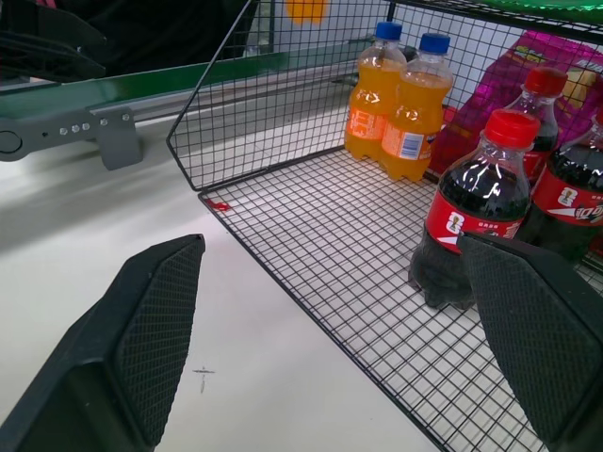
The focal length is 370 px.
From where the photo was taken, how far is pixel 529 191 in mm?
256

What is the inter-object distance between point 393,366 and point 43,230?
0.352 metres

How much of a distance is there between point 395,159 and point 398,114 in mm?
53

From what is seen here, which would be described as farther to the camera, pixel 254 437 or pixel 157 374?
pixel 254 437

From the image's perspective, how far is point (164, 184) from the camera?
44.1cm

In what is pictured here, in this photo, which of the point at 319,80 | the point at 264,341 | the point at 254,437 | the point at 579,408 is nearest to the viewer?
the point at 579,408

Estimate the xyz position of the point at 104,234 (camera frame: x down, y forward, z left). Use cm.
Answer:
(0.9, 36.9, 19.2)

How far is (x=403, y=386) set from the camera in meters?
0.262

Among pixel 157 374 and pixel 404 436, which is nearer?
pixel 157 374

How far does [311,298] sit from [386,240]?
0.115m

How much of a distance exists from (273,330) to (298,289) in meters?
0.048

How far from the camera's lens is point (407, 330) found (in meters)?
0.302

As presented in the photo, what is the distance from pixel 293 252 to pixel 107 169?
0.257 m

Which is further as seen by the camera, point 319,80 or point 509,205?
point 319,80

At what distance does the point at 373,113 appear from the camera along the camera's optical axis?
452 millimetres

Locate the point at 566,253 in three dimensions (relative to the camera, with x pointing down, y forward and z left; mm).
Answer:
(25, 329, -242)

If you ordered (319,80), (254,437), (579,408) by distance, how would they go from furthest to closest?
1. (319,80)
2. (254,437)
3. (579,408)

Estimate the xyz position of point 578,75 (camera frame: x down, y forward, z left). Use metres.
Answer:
(-0.148, 0.363, -0.278)

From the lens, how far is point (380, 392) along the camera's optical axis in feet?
0.842

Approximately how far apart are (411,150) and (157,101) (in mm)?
304

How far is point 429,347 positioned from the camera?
0.952ft

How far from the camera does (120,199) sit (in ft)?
1.358

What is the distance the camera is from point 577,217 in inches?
11.95
